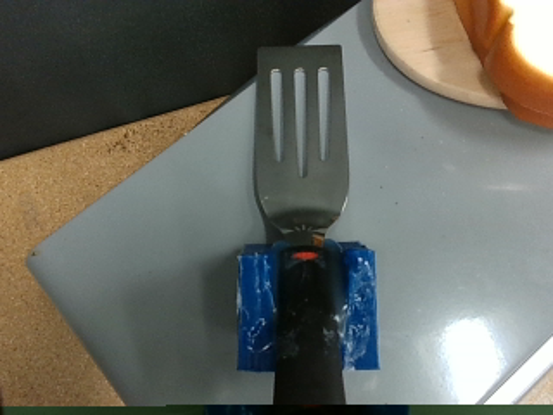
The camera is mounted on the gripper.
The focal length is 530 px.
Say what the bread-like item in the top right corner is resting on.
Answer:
a round board
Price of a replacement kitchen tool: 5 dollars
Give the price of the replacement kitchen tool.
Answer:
5 dollars
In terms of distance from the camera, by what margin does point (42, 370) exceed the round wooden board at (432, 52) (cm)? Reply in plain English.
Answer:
Point (42, 370) is more remote from the camera than the round wooden board at (432, 52) by 21.8 centimetres.
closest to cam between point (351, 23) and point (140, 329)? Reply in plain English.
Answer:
In the depth comparison of point (351, 23) and point (140, 329), the closer one is point (140, 329).
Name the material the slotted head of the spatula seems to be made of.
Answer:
metal
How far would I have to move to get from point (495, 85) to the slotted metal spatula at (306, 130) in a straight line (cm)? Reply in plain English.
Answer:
Point (495, 85) and the slotted metal spatula at (306, 130) sit about 8.6 centimetres from each other.
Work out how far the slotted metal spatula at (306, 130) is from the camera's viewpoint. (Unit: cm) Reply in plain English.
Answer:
From where the picture was taken, the slotted metal spatula at (306, 130) is about 24.6 centimetres away.
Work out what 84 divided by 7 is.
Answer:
84 divided by 7 is 12.
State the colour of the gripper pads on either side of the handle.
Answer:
The gripper pads are blue.
